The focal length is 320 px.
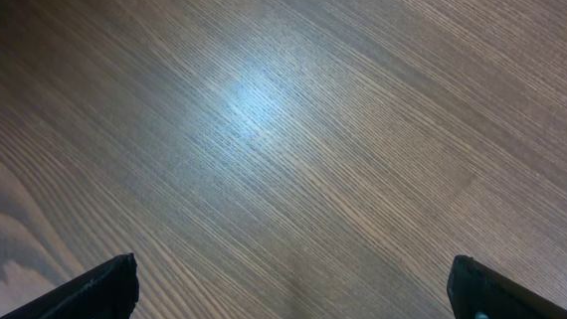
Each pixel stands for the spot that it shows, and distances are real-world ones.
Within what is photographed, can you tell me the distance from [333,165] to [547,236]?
0.18m

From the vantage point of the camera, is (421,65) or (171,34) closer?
(421,65)

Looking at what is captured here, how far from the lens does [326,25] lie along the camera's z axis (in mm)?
293

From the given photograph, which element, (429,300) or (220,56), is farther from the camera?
(220,56)

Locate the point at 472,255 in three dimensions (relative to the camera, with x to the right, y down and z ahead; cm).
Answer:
(15.7, 8.0, 26.0)

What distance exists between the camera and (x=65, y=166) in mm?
301

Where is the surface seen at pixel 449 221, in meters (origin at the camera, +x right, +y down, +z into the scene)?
(0.139, 0.052, 0.265)

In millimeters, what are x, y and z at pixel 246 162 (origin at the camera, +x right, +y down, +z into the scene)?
(-32, 3, 286)

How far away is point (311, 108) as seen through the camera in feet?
0.94

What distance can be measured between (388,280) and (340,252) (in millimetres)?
45

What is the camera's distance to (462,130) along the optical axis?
0.27 metres

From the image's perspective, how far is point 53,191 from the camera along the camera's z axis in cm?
30.0

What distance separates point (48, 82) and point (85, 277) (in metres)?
0.31

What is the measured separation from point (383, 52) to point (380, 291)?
8.16 inches

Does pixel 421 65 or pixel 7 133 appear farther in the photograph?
pixel 7 133

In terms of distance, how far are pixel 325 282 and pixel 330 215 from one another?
56 mm

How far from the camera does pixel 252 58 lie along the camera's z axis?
11.63 inches

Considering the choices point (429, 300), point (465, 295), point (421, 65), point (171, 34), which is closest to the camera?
point (465, 295)

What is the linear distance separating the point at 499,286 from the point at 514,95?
264 millimetres

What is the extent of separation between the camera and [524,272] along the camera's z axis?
25.5cm

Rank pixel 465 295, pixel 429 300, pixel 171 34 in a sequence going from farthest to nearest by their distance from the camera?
pixel 171 34, pixel 429 300, pixel 465 295

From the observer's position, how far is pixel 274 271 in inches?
10.79

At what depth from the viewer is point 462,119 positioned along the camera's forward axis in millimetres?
272
